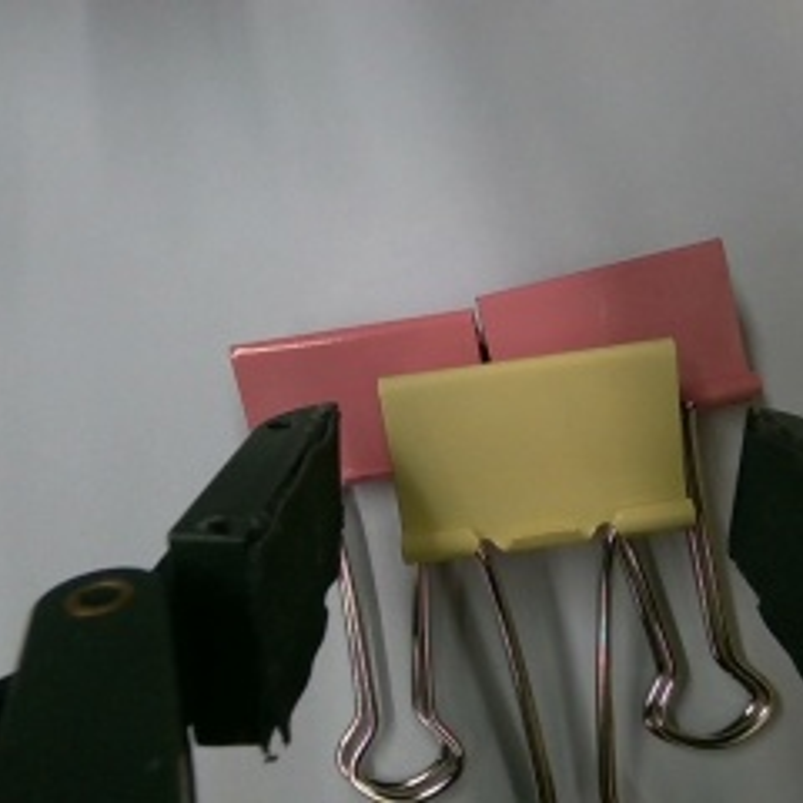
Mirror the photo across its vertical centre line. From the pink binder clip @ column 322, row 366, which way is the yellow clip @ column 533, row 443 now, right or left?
Left.

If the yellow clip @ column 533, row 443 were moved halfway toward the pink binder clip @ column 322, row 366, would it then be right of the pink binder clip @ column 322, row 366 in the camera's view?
Yes.

